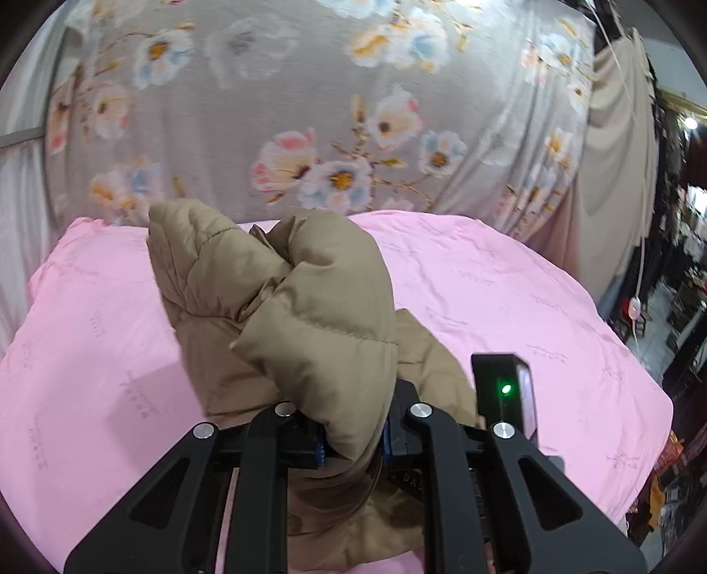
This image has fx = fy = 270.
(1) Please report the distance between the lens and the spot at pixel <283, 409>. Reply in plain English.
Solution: The spot at pixel <283, 409> is at a depth of 79 mm.
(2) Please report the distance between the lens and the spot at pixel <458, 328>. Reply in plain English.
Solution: The spot at pixel <458, 328> is at a depth of 491 mm.
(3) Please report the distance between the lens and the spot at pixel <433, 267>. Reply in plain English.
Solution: The spot at pixel <433, 267> is at a depth of 672 mm.
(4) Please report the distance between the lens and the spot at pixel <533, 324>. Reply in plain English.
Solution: The spot at pixel <533, 324> is at a depth of 526 mm.
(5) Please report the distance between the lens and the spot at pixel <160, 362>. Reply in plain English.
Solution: The spot at pixel <160, 362> is at a depth of 337 mm.
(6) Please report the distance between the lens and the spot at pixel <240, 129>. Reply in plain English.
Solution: The spot at pixel <240, 129> is at a depth of 544 mm.
